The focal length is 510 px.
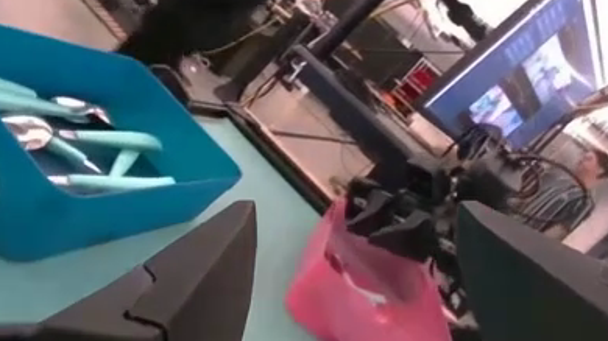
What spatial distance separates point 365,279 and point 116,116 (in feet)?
1.29

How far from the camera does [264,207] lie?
67.5cm

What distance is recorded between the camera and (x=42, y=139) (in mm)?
418

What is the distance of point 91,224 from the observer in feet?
1.14

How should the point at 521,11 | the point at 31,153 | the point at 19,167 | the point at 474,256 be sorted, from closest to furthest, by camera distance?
the point at 474,256
the point at 19,167
the point at 31,153
the point at 521,11

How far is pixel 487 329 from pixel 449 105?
100.9 cm

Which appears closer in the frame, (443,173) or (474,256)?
(474,256)

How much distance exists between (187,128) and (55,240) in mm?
233

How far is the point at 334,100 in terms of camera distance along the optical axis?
47.64 inches

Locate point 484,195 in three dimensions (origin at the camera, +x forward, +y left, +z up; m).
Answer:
(0.626, -0.224, -0.030)

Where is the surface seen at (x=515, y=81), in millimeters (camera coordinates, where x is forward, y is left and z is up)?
(1120, -478, 202)

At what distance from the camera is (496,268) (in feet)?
0.29

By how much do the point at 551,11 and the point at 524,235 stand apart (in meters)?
1.08

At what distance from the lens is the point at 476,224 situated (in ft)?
0.31

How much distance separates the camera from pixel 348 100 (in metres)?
1.20

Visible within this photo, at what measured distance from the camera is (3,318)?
29.1cm

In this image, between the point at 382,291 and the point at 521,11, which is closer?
the point at 382,291

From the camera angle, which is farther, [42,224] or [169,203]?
[169,203]

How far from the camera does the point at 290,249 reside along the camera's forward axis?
0.63m

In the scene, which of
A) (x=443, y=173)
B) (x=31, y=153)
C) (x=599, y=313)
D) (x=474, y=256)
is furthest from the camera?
(x=443, y=173)

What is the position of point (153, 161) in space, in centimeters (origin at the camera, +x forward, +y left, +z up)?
(54.6, 16.2, 1.1)

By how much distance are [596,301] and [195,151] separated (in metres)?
0.50

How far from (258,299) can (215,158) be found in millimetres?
151
